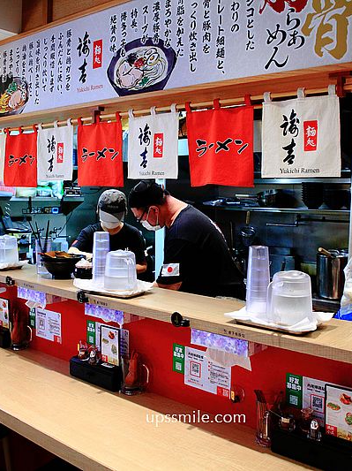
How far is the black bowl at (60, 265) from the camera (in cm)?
304.7
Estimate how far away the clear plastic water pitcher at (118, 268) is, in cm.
260.4
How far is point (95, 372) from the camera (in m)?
2.70
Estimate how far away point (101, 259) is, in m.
2.80
